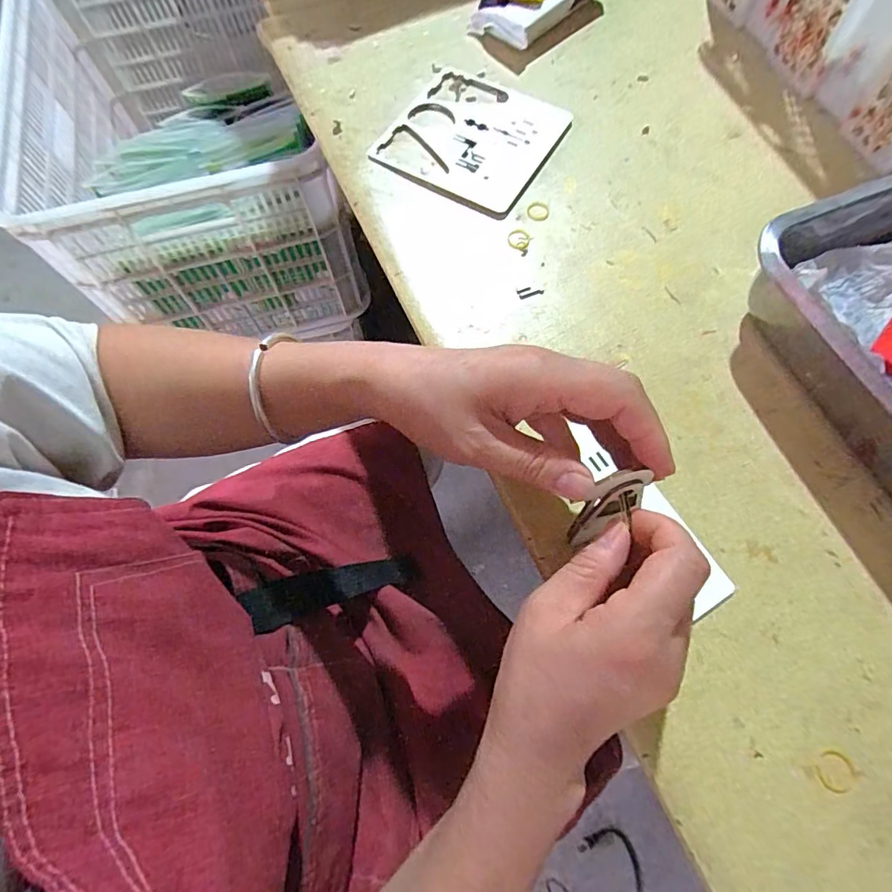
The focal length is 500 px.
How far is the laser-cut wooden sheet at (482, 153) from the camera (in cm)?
45.7
